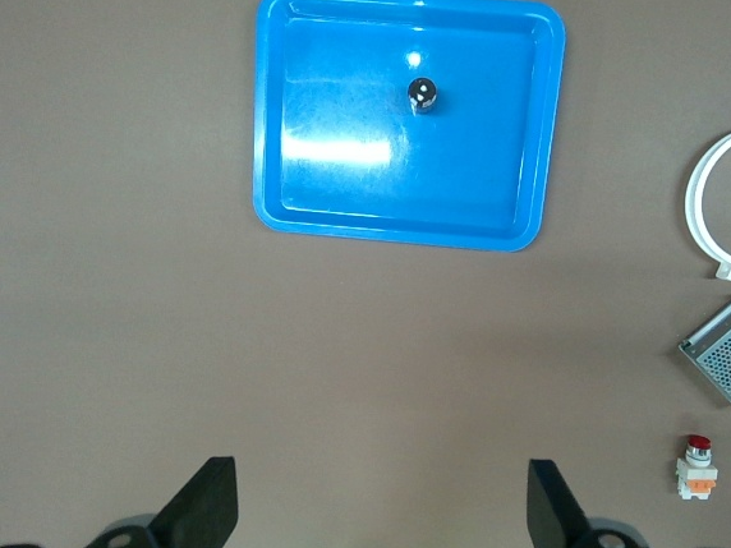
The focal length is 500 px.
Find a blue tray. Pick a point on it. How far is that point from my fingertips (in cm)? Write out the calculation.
Where the fingertips would meet: pixel (381, 486), depth ≈ 16.4 cm
Blue tray: pixel (355, 165), depth ≈ 58.8 cm
Ahead = object depth − fingertip depth = 58.8 − 16.4 = 42.4 cm
Right of the fingertips ≈ -5.8 cm
Down from the fingertips ≈ -22.1 cm
Straight-line distance = √(ahead² + right² + down²) = √(42.4² + (-5.8)² + (-22.1)²) = 48.2 cm
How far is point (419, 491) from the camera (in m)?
0.68
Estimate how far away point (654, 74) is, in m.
0.55
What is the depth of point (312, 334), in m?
0.63
